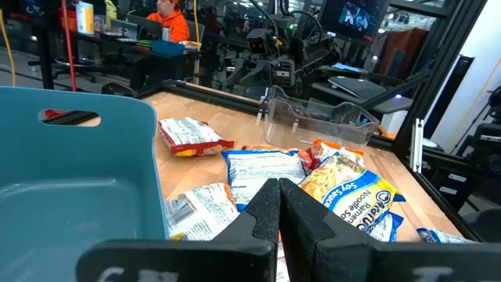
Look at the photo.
(1) Distance, please: fingertips to the teal bin located at <79, 180>.
1: 667mm
2: 464mm
3: 225mm
4: 323mm
Solution: 4
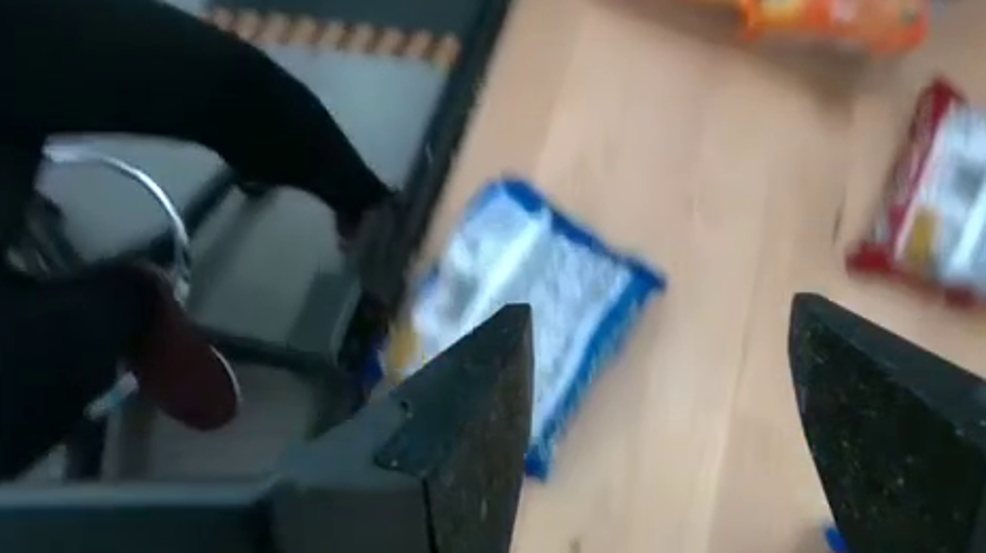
(2) Distance, please: fingertips to the blue-white packet located at <567, 304>.
1: 423mm
2: 239mm
Solution: 2
